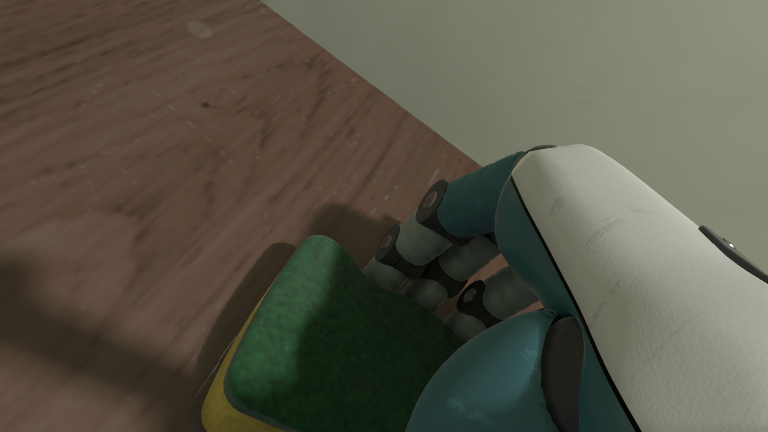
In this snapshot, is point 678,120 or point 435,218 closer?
point 435,218

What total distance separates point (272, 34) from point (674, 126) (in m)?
0.334

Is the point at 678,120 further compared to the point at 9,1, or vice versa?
the point at 678,120

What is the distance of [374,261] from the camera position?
7.94 inches

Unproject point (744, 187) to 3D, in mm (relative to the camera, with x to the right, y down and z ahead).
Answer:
(291, -23, 478)

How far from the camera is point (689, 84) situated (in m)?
0.449

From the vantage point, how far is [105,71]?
237 mm

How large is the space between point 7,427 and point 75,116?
0.113 m

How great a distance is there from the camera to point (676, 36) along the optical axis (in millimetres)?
433

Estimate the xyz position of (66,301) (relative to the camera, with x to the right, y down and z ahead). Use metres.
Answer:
(-0.096, 0.026, 0.178)

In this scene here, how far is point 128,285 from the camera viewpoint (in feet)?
0.624

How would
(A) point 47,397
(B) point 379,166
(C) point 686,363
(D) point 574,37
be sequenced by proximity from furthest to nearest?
(D) point 574,37 → (B) point 379,166 → (A) point 47,397 → (C) point 686,363

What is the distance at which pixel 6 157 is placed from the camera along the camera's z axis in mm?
196

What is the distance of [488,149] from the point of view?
549mm

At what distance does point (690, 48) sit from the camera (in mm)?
434

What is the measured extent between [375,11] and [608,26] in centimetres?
19.2

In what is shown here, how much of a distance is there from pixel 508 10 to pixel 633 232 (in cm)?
40.8

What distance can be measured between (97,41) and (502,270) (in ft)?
0.615

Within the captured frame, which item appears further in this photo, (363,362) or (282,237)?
(282,237)

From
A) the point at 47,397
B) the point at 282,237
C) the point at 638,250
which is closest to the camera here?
the point at 638,250

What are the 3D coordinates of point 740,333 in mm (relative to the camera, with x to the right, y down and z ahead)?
(45, 15, 74)

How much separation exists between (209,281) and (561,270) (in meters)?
0.136

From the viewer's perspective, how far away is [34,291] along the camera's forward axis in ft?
0.577
